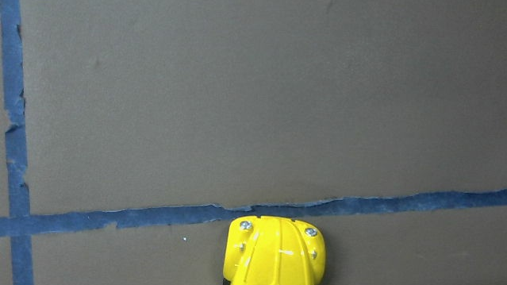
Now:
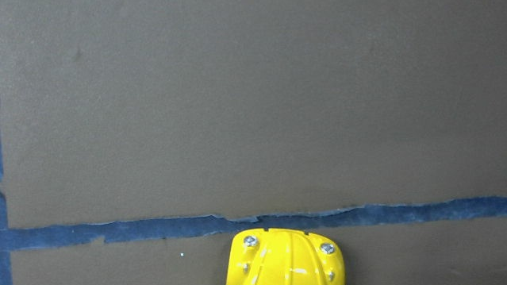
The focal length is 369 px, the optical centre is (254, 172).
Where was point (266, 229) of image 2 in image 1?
[258, 216]
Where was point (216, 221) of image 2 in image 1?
[215, 210]
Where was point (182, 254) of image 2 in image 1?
[184, 238]
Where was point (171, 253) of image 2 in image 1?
[175, 238]
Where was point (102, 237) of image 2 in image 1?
[115, 223]
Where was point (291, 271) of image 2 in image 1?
[280, 251]
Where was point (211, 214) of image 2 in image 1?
[211, 204]
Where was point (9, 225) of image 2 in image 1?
[31, 212]
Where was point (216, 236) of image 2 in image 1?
[215, 223]
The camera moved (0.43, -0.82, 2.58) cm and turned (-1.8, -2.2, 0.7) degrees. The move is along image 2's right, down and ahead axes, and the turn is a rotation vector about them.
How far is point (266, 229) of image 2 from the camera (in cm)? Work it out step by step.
Same point in image 1: (258, 216)
Lens distortion: small
Corrected for the turn = (258, 216) rotated by (1.8, 2.2, -0.7) degrees = (273, 204)
Shift in y = 204 - 229 = -25 px
Pixels from centre = 204 - 172 = 32 px
Depth = (focal length * move down - pixels from centre * move ahead) / shift = (369 * (-0.82) - 32 * 2.58) / (-25) = (-302.58 - 82.56) / (-25) = -385.14 / (-25) = 15.4 cm
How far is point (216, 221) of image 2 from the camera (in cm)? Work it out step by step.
Same point in image 1: (215, 210)
Lens distortion: small
Corrected for the turn = (215, 210) rotated by (1.8, 2.2, -0.7) degrees = (230, 199)
Shift in y = 199 - 221 = -22 px
Pixels from centre = 199 - 172 = 27 px
Depth = (focal length * move down - pixels from centre * move ahead) / shift = (369 * (-0.82) - 27 * 2.58) / (-22) = (-302.58 - 69.66) / (-22) = -372.24 / (-22) = 16.9 cm
